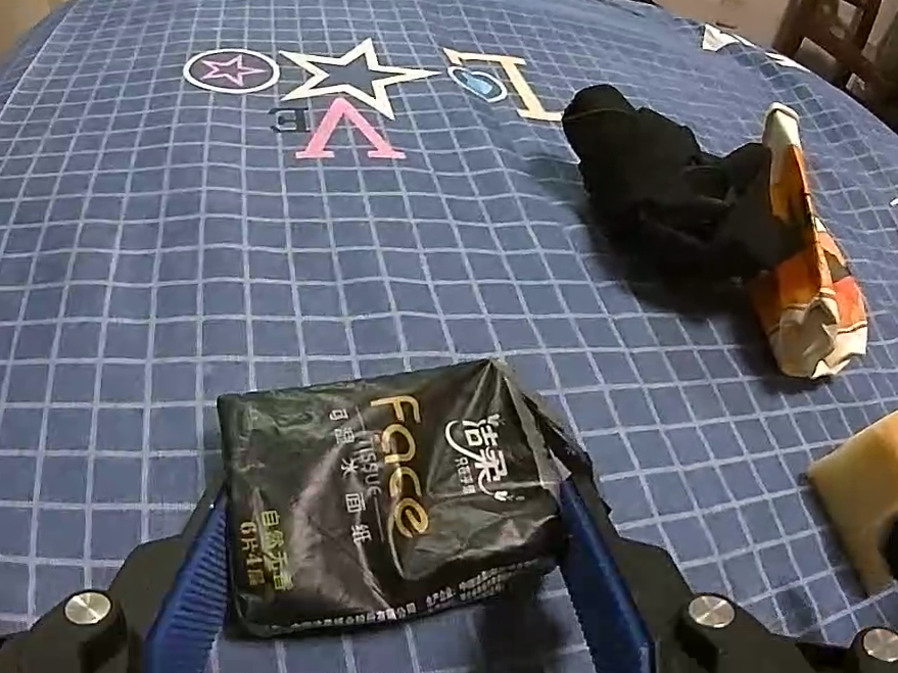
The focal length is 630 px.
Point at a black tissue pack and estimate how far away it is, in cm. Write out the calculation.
Pixel: (393, 508)
Opposite edges: (225, 522), (568, 473)
Size in pixels = √((568 - 225)² + (522 - 473)²) = 346 px
True size ≈ 6.0 cm
Distance from the camera = focal length · true size / size in pixels = 630 · 6.0 / 346 = 10.9 cm
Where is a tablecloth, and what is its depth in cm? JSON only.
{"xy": [46, 293], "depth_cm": 14.7}
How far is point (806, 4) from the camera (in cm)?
128.5
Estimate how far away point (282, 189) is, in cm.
18.9
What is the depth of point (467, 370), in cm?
12.0
